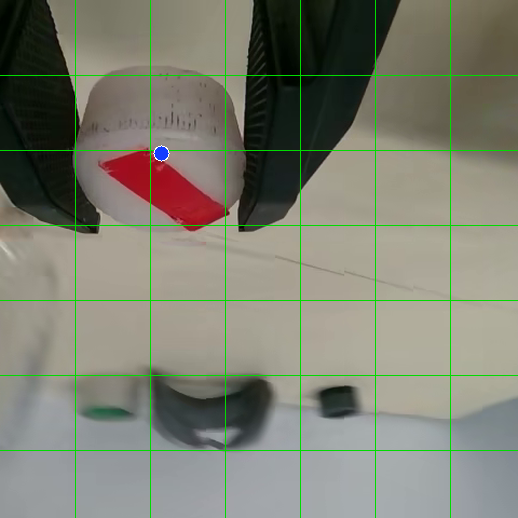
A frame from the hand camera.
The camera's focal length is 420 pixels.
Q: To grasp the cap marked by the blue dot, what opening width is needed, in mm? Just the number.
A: 31
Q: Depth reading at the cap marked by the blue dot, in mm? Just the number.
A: 74
